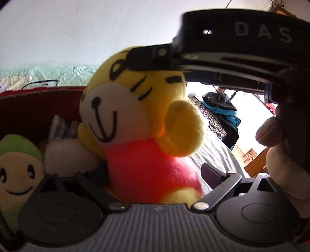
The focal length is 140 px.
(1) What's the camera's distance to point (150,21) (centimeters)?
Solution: About 50cm
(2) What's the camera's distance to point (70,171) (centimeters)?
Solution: About 11cm
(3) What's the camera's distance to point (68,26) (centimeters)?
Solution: About 33cm
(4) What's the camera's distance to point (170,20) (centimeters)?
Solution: About 54cm
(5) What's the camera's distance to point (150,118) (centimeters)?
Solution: About 11cm
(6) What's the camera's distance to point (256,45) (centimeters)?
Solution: About 3cm
